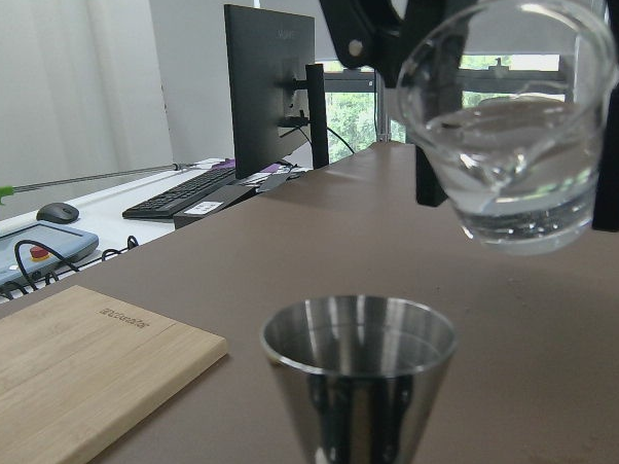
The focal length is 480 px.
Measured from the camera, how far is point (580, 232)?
13.7cm

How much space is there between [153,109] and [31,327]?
6.616ft

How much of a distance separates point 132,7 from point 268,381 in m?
2.245

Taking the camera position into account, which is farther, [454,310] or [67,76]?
[67,76]

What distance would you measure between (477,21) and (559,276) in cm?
52.6

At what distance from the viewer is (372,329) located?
147 millimetres

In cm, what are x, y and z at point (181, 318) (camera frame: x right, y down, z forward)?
(-14.0, 9.4, 52.3)

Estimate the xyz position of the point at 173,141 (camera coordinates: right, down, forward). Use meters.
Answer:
(-0.666, -0.443, 2.358)

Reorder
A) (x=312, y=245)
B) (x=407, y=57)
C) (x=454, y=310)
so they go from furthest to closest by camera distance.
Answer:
(x=312, y=245) → (x=454, y=310) → (x=407, y=57)

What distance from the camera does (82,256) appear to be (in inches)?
37.20

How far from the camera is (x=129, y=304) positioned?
522mm

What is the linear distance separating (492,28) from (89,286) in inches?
23.51

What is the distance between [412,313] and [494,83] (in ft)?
0.231

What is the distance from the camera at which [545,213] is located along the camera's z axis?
0.414 feet

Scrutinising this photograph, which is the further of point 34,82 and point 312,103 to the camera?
point 34,82

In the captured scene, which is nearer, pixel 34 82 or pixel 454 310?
pixel 454 310

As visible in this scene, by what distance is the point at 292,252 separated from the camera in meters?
0.674

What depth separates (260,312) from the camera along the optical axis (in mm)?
526

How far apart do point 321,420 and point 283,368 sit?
1.7 cm

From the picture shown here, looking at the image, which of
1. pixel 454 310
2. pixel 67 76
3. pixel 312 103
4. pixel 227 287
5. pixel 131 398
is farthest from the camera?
pixel 67 76

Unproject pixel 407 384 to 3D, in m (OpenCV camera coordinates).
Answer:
(0.025, 0.039, 0.120)

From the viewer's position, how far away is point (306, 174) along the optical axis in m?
1.097

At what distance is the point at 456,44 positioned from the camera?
123 millimetres
